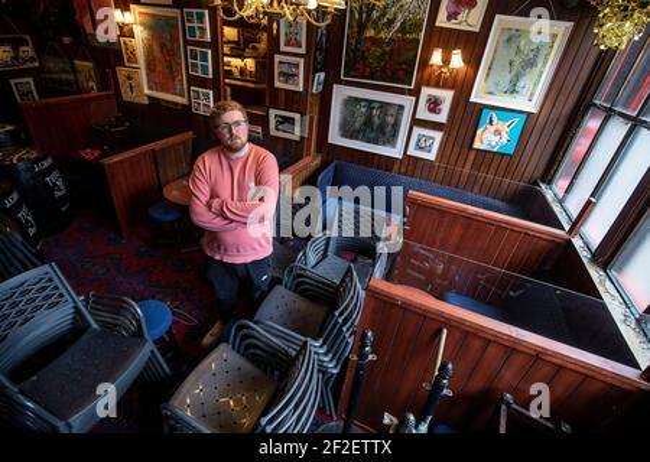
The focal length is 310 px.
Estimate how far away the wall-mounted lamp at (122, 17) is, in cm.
461.3
